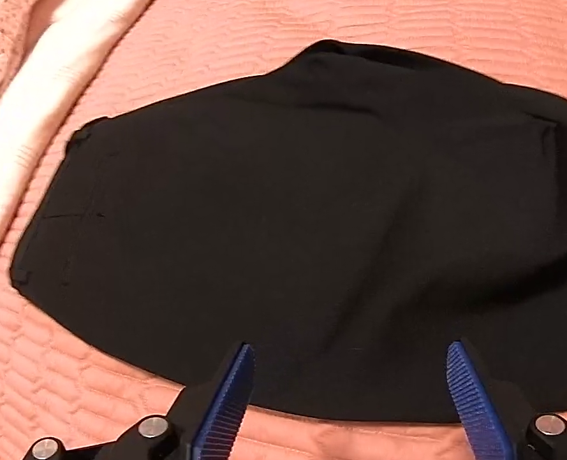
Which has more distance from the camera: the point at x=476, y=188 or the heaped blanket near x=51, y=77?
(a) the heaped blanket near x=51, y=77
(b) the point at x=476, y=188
a

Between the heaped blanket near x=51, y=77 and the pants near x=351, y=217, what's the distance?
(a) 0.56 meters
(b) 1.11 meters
a

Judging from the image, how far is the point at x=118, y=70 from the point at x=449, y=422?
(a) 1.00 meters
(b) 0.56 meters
b

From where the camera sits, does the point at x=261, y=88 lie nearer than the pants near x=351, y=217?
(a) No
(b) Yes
a

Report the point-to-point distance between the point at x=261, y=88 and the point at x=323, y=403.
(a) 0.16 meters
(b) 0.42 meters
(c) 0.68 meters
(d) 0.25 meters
d

